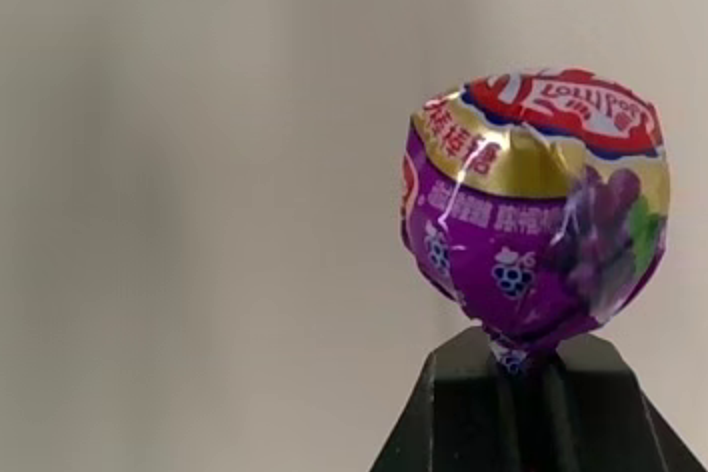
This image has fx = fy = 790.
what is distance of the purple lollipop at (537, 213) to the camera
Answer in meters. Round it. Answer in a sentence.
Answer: Looking through the camera, the purple lollipop at (537, 213) is about 0.07 m away.
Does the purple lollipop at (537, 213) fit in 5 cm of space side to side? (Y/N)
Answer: Y
